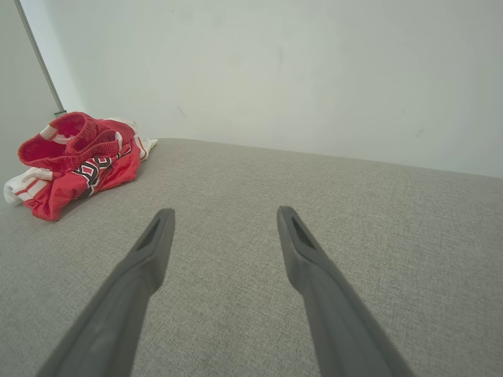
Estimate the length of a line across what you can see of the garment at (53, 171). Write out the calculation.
Real span ≈ 22.0 cm
Opposite edges: (5, 197), (136, 127)
Span in the image = √((136 − 5)² + (197 − 127)²) = 149 px
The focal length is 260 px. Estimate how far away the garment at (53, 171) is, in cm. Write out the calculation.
Distance = focal length × real span / span in the image = 260 × 22.0 / 149 = 38.4 cm
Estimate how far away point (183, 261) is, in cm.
23.2
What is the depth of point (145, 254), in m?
0.084
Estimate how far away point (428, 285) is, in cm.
17.8
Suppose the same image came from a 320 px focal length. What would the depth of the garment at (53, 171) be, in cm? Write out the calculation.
Distance = focal length × real span / span in the image = 320 × 22.0 / 149 = 47.2 cm
